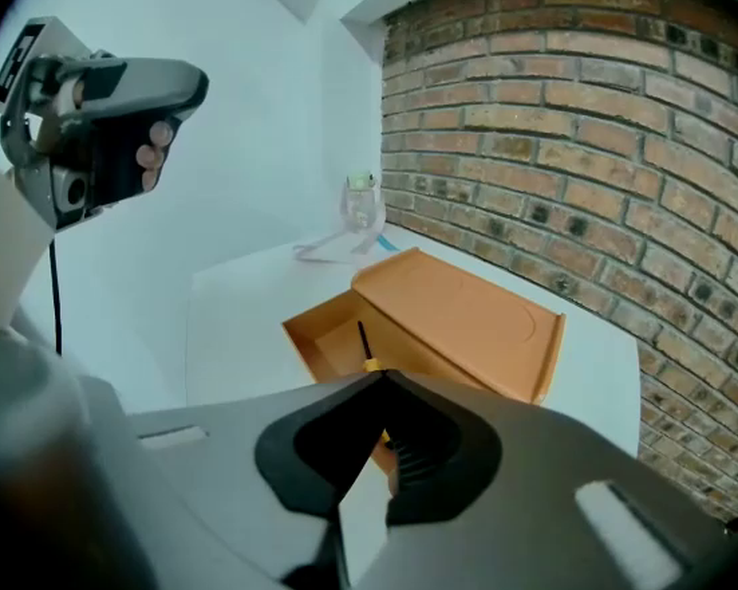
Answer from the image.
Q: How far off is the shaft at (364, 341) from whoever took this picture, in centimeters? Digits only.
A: 27
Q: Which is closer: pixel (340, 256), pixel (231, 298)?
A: pixel (231, 298)
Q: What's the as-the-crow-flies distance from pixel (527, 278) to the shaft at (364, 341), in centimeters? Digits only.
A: 39
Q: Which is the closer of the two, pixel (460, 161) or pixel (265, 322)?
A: pixel (265, 322)
